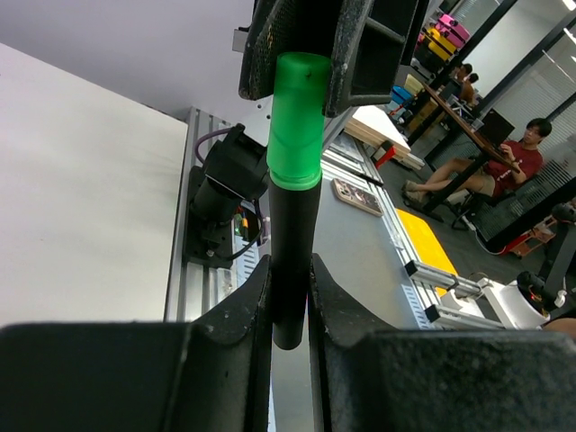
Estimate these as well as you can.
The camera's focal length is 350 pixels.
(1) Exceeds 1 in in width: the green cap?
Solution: no
